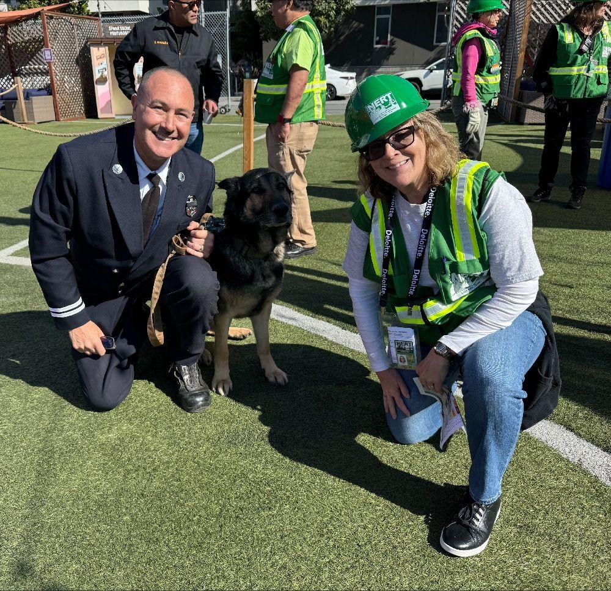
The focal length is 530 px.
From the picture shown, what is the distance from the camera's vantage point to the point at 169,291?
2855mm

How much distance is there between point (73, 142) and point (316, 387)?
1.83 m

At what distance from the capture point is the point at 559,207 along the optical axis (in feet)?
21.4

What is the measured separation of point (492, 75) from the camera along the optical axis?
613 cm

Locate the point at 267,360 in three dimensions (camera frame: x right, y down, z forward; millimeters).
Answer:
(-232, 396, 3211)

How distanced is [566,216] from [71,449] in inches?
227

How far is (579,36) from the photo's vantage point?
5.79 meters

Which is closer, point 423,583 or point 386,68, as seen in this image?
point 423,583

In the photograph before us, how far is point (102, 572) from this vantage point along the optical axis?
1910mm

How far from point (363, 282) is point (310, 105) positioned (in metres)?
3.20

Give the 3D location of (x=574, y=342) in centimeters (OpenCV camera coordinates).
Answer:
(174, 31, 341)

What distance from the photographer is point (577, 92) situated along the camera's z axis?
19.2 feet

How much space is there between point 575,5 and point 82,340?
615cm

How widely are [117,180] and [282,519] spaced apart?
5.75 feet

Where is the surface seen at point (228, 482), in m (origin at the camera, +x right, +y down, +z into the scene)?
(-0.34, 0.83, 2.35)

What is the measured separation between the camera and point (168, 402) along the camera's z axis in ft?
9.75

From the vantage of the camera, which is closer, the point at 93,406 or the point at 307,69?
the point at 93,406

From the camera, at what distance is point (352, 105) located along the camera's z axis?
2.01 metres

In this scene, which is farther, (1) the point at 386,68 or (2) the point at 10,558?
(1) the point at 386,68

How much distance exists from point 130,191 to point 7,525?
5.13ft

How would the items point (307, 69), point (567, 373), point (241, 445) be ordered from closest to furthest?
point (241, 445), point (567, 373), point (307, 69)

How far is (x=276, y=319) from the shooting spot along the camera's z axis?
13.0ft

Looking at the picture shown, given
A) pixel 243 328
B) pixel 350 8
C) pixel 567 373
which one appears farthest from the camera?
pixel 350 8
